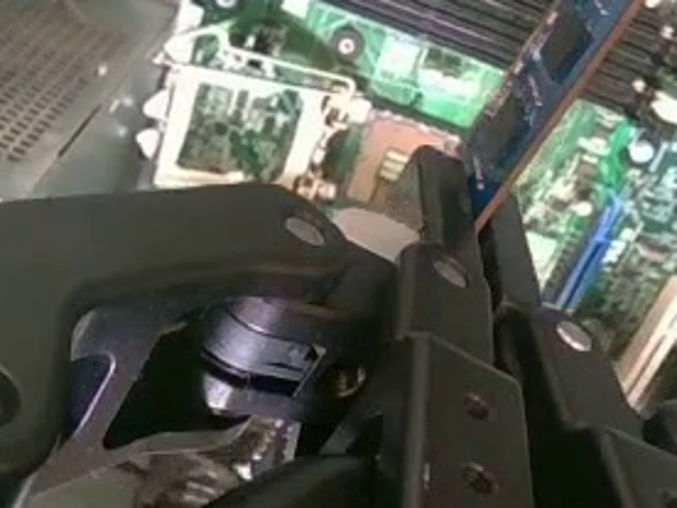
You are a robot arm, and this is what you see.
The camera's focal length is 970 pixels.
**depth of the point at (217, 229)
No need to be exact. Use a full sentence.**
The picture puts the point at (217, 229) at a depth of 10 cm.

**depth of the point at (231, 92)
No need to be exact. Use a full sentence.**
The picture puts the point at (231, 92) at a depth of 35 cm.

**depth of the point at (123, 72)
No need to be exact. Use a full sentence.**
The picture puts the point at (123, 72) at a depth of 29 cm.

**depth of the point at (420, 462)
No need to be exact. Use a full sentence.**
The picture puts the point at (420, 462) at a depth of 8 cm.

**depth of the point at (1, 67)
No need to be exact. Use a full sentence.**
The picture puts the point at (1, 67) at a depth of 27 cm.

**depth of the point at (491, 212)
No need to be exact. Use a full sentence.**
The picture puts the point at (491, 212) at a depth of 14 cm.

